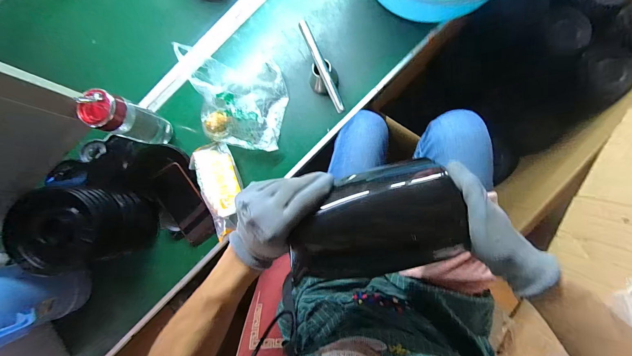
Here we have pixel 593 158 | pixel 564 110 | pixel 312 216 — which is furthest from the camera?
pixel 564 110

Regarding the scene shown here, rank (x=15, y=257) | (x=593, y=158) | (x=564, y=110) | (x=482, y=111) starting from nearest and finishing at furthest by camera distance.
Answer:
(x=15, y=257) → (x=593, y=158) → (x=564, y=110) → (x=482, y=111)

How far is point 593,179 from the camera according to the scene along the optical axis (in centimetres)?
55.1

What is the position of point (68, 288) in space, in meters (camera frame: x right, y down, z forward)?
(-0.497, 0.222, 0.552)

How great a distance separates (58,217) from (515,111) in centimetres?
109.4

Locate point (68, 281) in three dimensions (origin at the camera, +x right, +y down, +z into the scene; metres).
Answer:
(-0.484, 0.201, 0.538)

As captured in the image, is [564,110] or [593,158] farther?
[564,110]

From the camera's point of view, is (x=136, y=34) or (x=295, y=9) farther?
(x=136, y=34)

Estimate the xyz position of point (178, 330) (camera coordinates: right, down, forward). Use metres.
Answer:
(-0.162, 0.179, 0.325)

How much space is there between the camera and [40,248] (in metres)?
0.464

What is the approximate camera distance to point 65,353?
59.4cm

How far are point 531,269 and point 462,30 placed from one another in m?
0.785

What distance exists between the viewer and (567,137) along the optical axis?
2.291ft

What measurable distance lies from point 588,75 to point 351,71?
0.567m

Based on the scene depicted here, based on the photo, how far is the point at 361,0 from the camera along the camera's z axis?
0.604m

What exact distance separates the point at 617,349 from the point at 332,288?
352 mm

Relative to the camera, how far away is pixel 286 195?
28.8cm

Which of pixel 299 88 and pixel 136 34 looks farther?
pixel 136 34

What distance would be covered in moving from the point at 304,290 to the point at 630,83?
2.800ft

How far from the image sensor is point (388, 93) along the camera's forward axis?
2.547 feet

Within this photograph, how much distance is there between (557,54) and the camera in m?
0.688

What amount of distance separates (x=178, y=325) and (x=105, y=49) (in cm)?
88.7

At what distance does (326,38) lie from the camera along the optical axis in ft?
2.002
